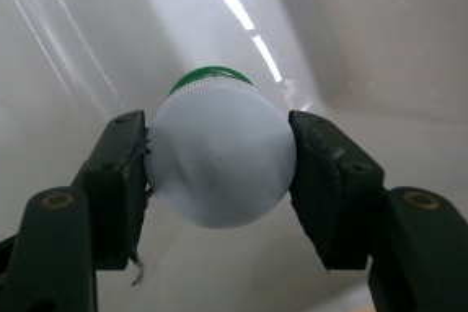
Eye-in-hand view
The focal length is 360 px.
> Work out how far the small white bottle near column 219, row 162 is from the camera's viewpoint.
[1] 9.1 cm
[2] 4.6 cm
1
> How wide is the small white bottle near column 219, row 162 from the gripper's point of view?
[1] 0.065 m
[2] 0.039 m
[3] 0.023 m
2
